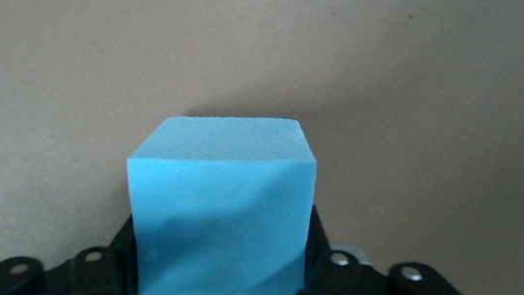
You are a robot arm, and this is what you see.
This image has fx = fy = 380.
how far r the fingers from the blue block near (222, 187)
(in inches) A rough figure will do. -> 2 inches
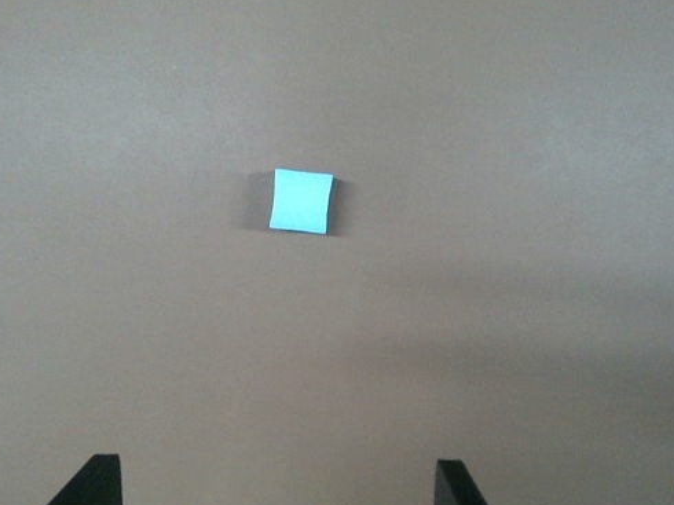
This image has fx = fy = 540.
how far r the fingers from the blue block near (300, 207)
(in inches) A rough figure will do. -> 16 inches
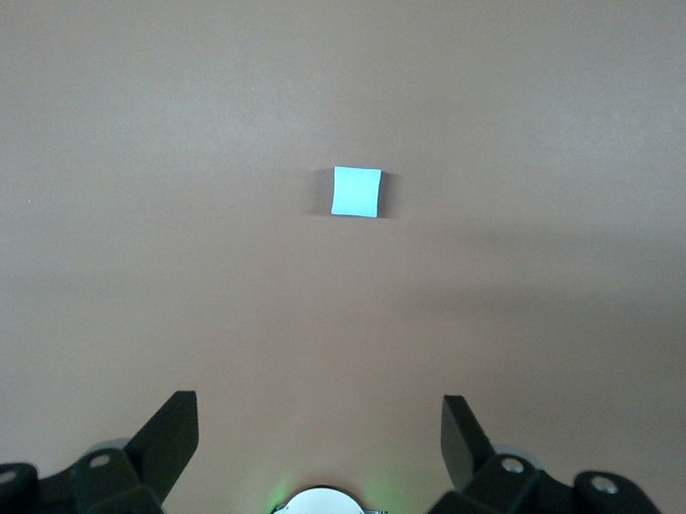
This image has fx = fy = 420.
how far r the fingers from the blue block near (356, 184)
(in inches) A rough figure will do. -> 16 inches
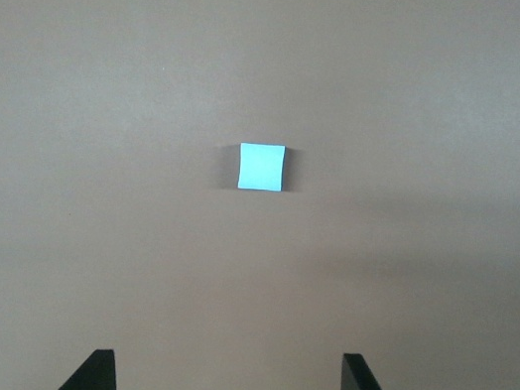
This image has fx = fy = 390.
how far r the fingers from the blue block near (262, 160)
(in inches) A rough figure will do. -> 15 inches
